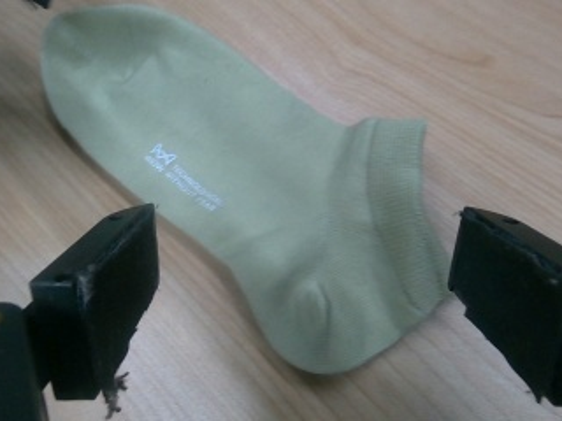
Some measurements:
What's the camera depth reading for the sock at column 246, row 192? Answer in inches. Round it. Just the number.

6

distance camera pixel column 325, row 111
Answer in inches. Round it. Just the number.

7

How far back from the lens is pixel column 338, row 106? Answer in inches. Round it. Just the number.

7

Is pixel column 178, row 360 less than 3.9 inches from the camera? True or false?

false

checking depth order, pixel column 18, row 249 or pixel column 552, row 353 nearer the camera?

pixel column 552, row 353

